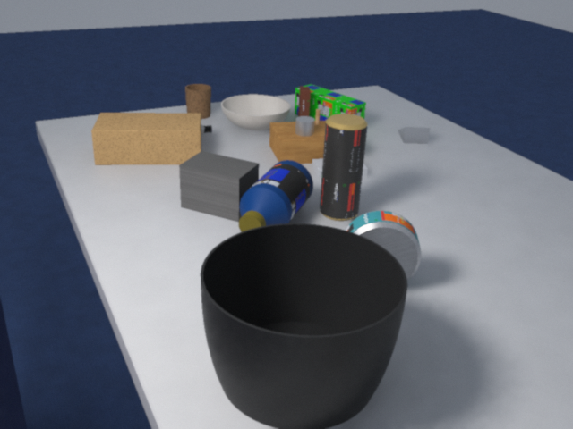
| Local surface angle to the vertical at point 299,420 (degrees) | 15 |
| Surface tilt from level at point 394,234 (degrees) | 89 |
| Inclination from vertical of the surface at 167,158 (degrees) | 0 |
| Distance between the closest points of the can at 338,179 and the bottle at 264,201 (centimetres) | 1.1 |
